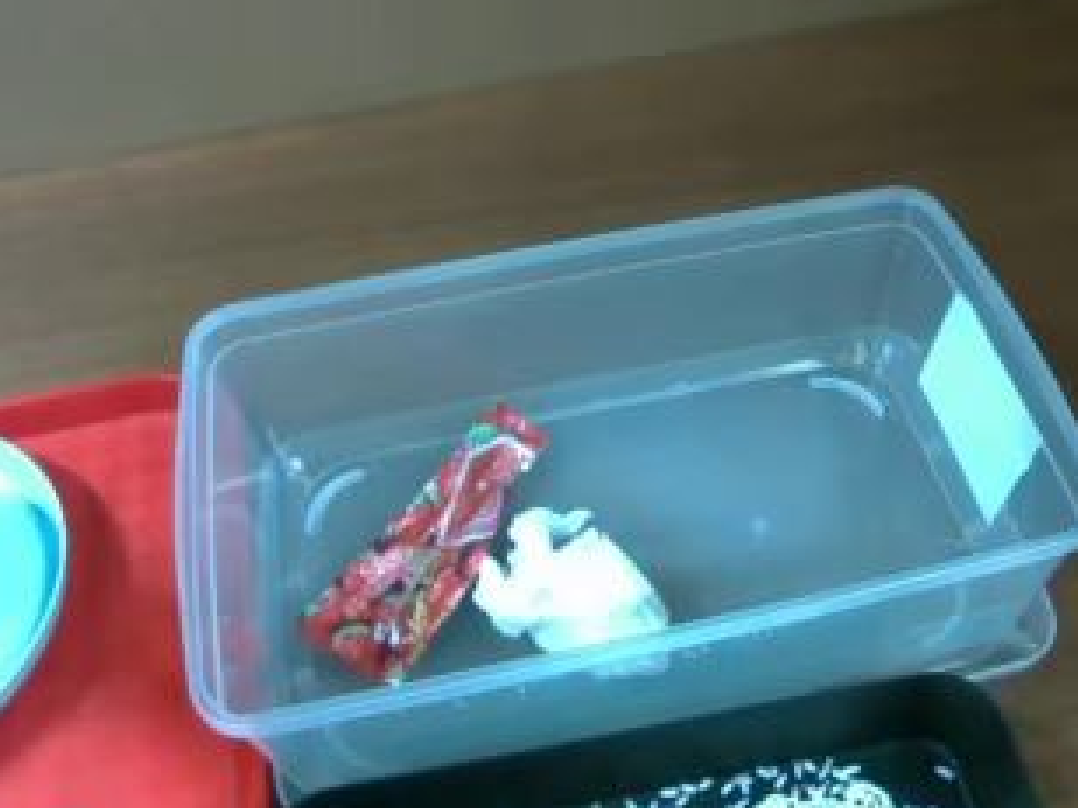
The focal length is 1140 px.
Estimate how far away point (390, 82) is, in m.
0.669
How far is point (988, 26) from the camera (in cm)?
72.6
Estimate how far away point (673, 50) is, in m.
0.706
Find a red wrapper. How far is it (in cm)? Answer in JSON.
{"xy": [372, 620], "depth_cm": 45.7}
